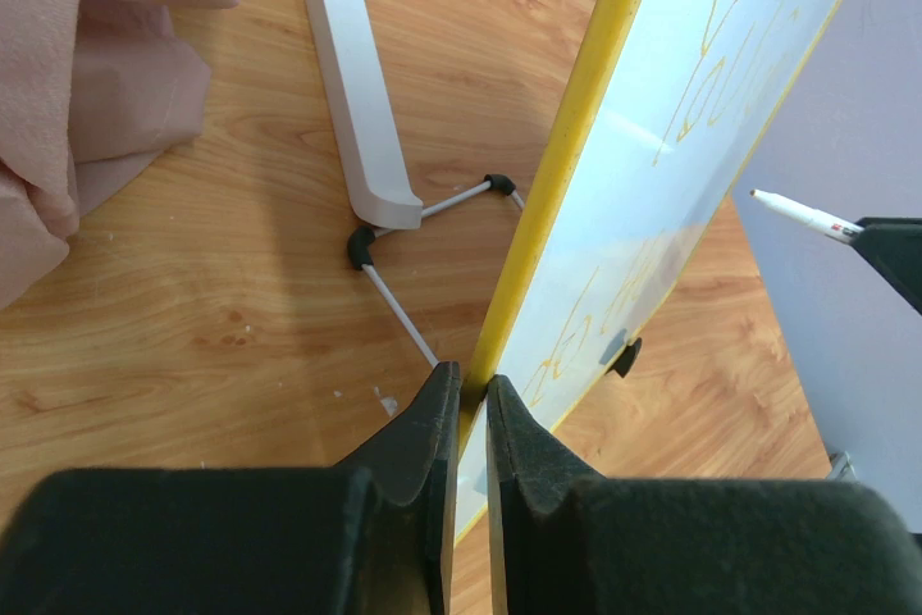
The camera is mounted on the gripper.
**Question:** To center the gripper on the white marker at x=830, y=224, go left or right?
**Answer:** From what I can see, right.

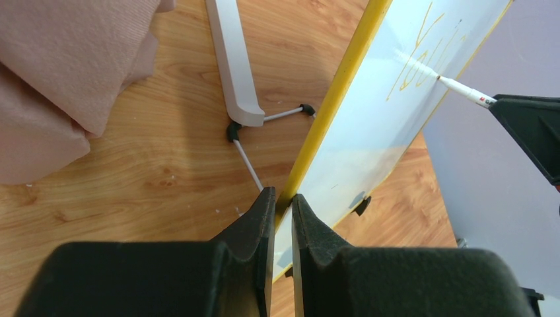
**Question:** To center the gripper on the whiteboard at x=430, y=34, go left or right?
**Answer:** From what I can see, right.

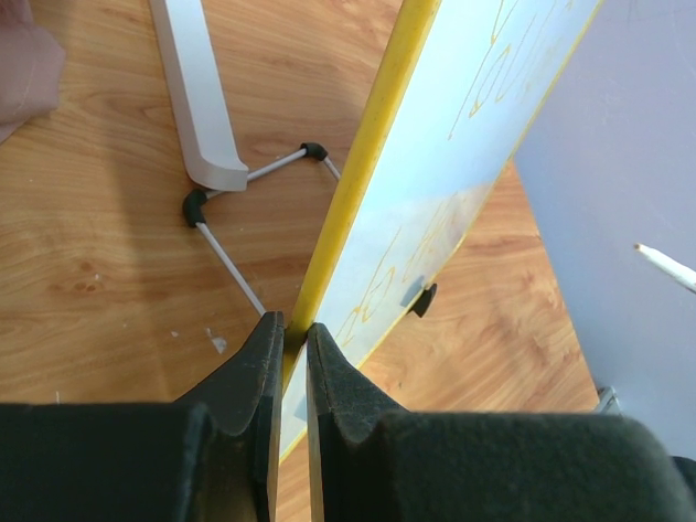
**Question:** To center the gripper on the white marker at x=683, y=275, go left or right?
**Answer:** From what I can see, right.

